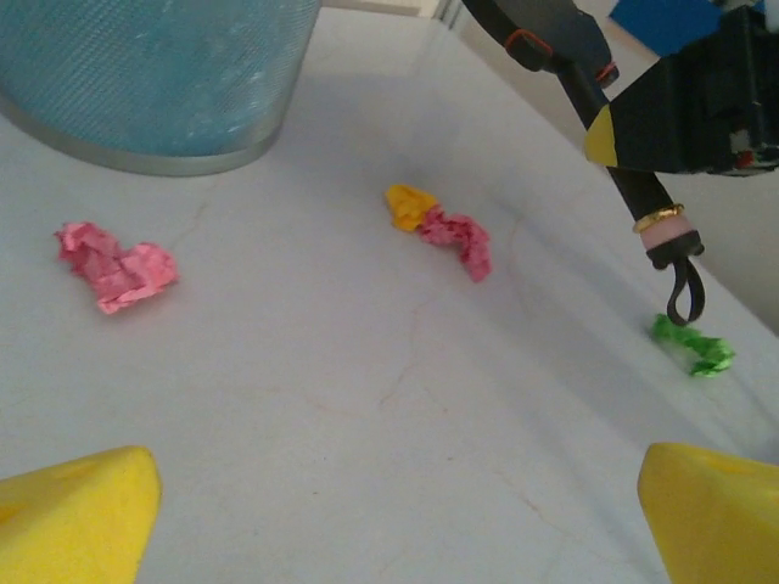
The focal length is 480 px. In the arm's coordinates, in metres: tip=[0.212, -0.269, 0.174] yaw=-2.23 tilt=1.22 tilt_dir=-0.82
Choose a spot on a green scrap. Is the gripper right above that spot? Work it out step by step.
Green scrap: pixel (693, 347)
Spot straight below the gripper: below the image
Offset right in the image ≈ 0.348 m
Offset up in the image ≈ 0.214 m
Image right, in the arm's axes = (cos(yaw), sin(yaw)) = (cos(-2.23), sin(-2.23)) = (-0.612, -0.790)
Image up, in the arm's axes = (-sin(yaw), cos(yaw)) = (0.790, -0.612)
Move = offset right × image right + offset up × image up = 0.348 × (-0.612, -0.790) + 0.214 × (0.790, -0.612) = (-0.044, -0.406) m
New position = tip + move = (0.212, -0.269) + (-0.044, -0.406) = (0.168, -0.675) m
Length of the move = √((-0.044)² + (-0.406)²) = 0.408 m
Lined up (within 0.02 m)? 0.408 ≥ 0.02, so no
